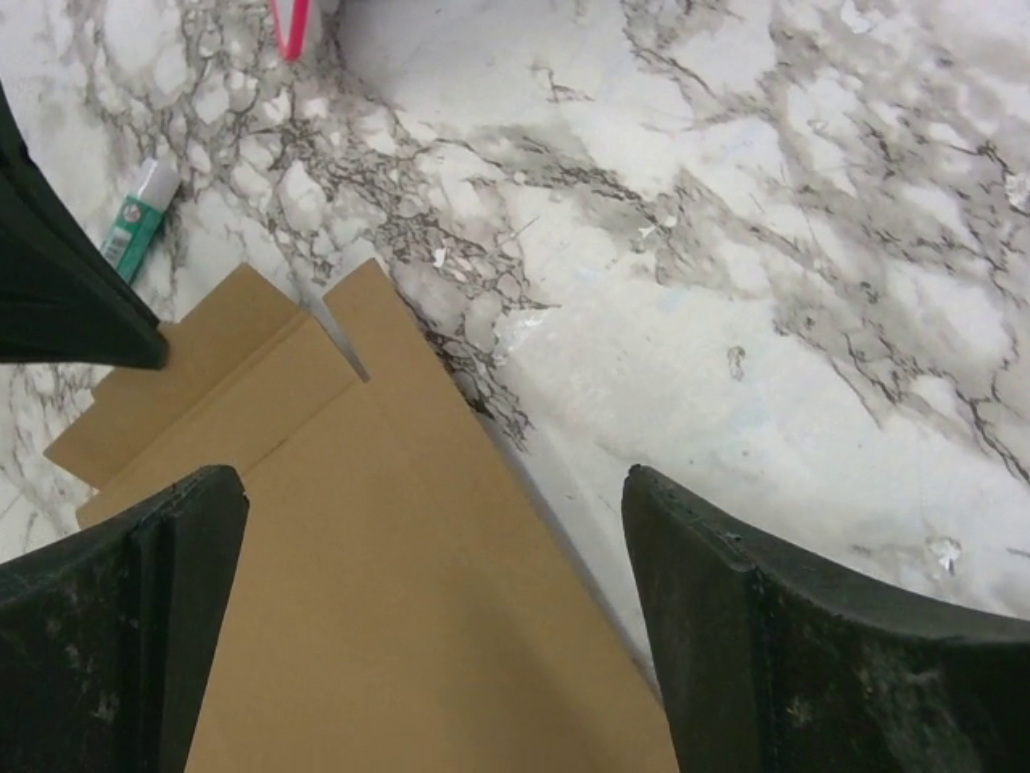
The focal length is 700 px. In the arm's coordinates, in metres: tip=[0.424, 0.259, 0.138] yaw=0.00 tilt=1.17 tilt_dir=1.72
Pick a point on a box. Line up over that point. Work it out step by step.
Box: at (419, 656)
Spot straight below the gripper: (543, 518)
Offset right in the picture ~ -0.049 m
Offset up in the picture ~ -0.046 m
Picture right, in the arm's axes = (cos(yaw), sin(yaw)) = (cos(0.00), sin(0.00)) = (1.000, 0.000)
Picture up, in the arm's axes = (-sin(yaw), cos(yaw)) = (0.000, 1.000)
Move = offset right * picture right + offset up * picture up = -0.049 * (1.000, 0.000) + (-0.046) * (0.000, 1.000) = (-0.049, -0.046) m
New position = tip + move = (0.424, 0.259) + (-0.049, -0.046) = (0.375, 0.213) m
Distance to move = sqrt((-0.049)**2 + (-0.046)**2) = 0.067 m
Already lined up (within 0.02 m)? 0.067 >= 0.02, so no
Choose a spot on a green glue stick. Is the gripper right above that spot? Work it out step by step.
Green glue stick: at (126, 245)
Spot straight below the gripper: (543, 518)
Offset right in the picture ~ -0.210 m
Offset up in the picture ~ 0.145 m
Picture right, in the arm's axes = (cos(yaw), sin(yaw)) = (cos(0.00), sin(0.00)) = (1.000, 0.000)
Picture up, in the arm's axes = (-sin(yaw), cos(yaw)) = (0.000, 1.000)
Move = offset right * picture right + offset up * picture up = -0.210 * (1.000, 0.000) + 0.145 * (0.000, 1.000) = (-0.210, 0.145) m
New position = tip + move = (0.424, 0.259) + (-0.210, 0.145) = (0.214, 0.404) m
Distance to move = sqrt((-0.210)**2 + 0.145**2) = 0.255 m
Lined up (within 0.02 m)? 0.255 >= 0.02, so no
